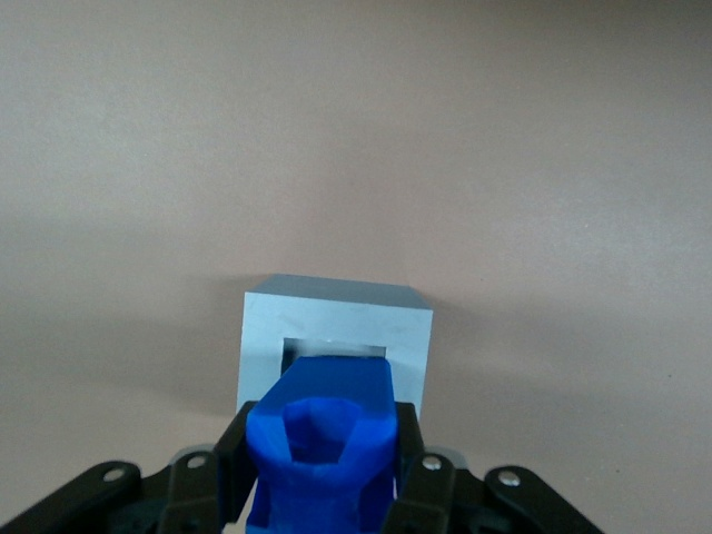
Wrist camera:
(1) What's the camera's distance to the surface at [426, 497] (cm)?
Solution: around 9.2 cm
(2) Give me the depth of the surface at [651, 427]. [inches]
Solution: around 11.9 in
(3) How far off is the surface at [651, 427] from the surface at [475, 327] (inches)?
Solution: around 5.9 in
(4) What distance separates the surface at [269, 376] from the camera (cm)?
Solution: around 20.7 cm
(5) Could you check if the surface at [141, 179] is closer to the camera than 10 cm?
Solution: no
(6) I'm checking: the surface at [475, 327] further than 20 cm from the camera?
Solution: yes
